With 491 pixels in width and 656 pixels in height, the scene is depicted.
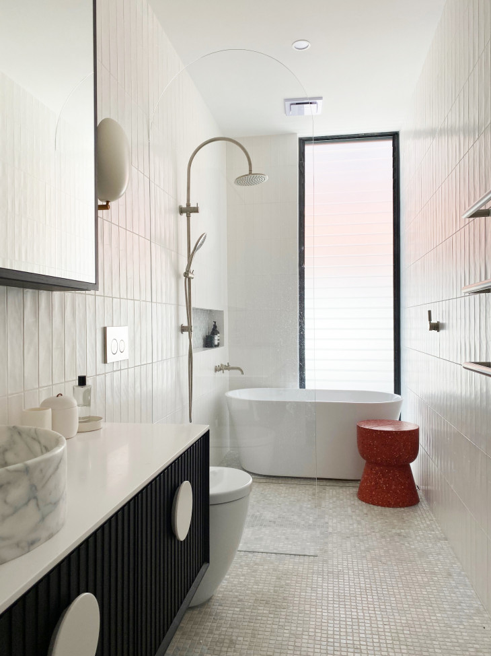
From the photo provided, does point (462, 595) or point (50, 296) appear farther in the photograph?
point (462, 595)

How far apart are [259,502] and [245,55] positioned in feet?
7.27

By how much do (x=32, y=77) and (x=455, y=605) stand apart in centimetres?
229

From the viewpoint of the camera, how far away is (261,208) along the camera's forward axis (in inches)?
97.6

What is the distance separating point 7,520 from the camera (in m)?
0.68

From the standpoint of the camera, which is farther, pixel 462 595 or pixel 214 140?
pixel 214 140

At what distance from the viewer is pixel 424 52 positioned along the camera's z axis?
284 cm

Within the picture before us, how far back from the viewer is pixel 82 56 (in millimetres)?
1507

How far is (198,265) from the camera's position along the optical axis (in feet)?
8.38

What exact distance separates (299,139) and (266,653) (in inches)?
89.6

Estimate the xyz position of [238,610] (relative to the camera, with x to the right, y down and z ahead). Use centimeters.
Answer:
(-3, 108, 189)

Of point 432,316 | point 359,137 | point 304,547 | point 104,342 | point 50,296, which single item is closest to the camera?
point 50,296

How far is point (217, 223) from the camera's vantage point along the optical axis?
250 cm

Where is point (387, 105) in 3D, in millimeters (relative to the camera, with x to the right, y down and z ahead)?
(1012, -1589, 3546)

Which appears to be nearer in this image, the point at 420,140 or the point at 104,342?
the point at 104,342

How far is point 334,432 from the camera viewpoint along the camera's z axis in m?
3.38

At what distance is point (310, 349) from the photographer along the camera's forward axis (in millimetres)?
2538

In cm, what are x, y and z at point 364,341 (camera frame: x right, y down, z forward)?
(100, 11, 417)

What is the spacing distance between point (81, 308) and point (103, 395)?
365 millimetres

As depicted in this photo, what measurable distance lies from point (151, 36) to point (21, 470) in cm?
237

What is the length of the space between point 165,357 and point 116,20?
4.85 ft

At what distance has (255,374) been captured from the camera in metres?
2.50

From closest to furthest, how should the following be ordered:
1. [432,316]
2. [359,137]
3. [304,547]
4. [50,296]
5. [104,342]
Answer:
1. [50,296]
2. [104,342]
3. [304,547]
4. [432,316]
5. [359,137]
